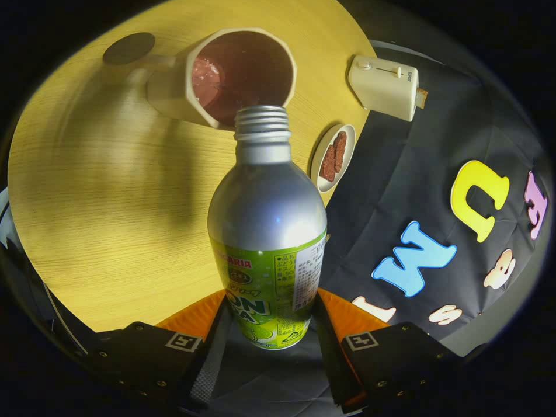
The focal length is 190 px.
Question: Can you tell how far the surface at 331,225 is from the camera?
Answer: 75.9 centimetres

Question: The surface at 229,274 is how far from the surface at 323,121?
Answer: 38.6 centimetres

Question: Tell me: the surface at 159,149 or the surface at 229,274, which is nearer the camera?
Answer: the surface at 229,274

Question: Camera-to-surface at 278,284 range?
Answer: 8.7 centimetres

